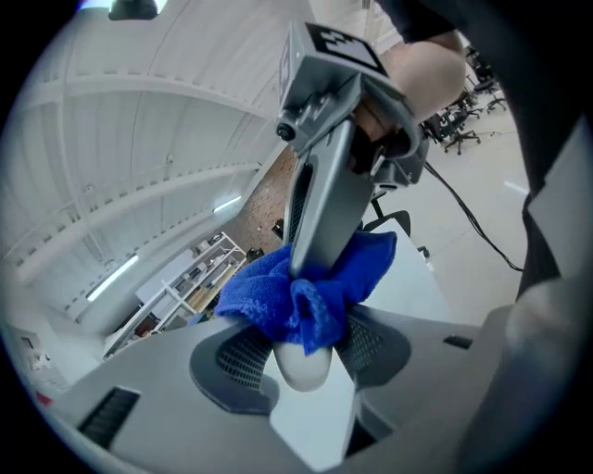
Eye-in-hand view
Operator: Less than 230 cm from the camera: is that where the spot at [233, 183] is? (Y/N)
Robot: N
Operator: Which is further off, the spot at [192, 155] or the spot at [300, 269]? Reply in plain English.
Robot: Measured from the camera, the farther of the spot at [192, 155] and the spot at [300, 269] is the spot at [192, 155].
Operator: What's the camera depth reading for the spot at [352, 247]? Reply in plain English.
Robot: In this image, the depth of the spot at [352, 247] is roughly 11.2 cm.
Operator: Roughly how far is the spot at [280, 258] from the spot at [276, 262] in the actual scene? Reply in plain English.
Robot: The direct distance between the spot at [280, 258] and the spot at [276, 262] works out to 0.4 cm.
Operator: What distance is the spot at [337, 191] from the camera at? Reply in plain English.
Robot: The camera depth at the spot at [337, 191] is 8.3 cm.
